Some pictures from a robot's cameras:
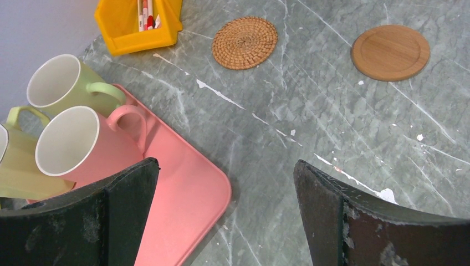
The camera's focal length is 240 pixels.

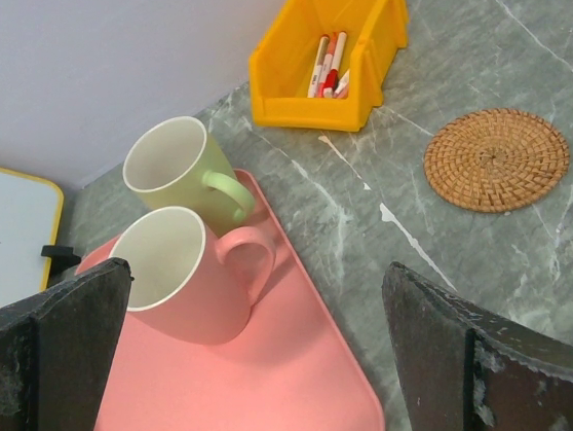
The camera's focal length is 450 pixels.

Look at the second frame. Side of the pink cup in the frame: left.
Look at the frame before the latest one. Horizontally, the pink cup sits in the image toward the left.
